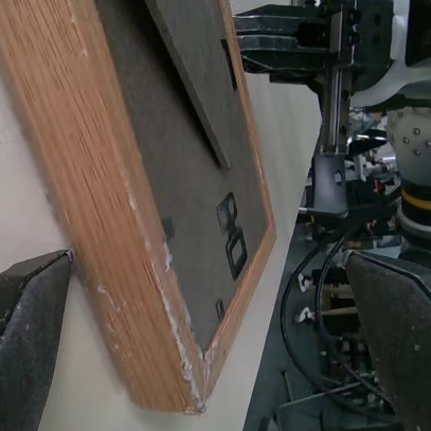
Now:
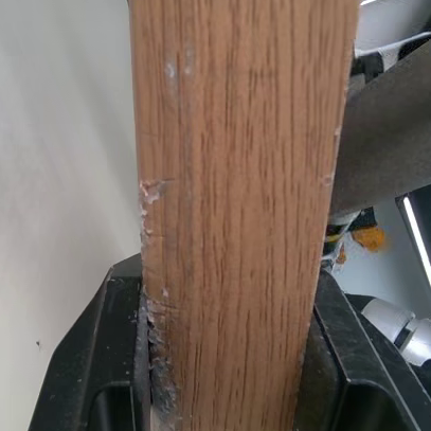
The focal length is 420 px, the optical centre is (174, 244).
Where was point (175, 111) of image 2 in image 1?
moved
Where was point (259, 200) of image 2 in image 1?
moved
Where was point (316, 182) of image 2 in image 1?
moved
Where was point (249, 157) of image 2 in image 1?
moved
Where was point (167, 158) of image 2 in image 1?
moved
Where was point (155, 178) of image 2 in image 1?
moved
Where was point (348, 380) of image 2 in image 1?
on the gripper
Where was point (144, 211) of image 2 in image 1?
moved
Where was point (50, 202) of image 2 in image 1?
hidden
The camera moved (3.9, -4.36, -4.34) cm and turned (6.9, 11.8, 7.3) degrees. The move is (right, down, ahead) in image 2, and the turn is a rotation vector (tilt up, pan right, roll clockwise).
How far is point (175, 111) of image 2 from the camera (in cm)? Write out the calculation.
In image 1: it moved, so can't triangulate
Estimated depth ≈ 5.6 cm
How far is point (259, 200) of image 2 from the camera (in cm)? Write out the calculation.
In image 1: it moved, so can't triangulate
Estimated depth ≈ 5.9 cm
